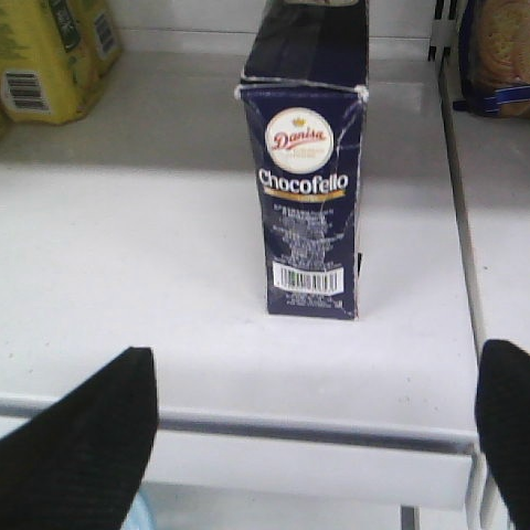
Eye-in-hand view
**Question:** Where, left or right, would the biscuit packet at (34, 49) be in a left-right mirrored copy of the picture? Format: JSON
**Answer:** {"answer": "right"}

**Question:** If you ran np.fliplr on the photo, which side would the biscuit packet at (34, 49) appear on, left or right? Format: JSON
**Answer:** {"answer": "right"}

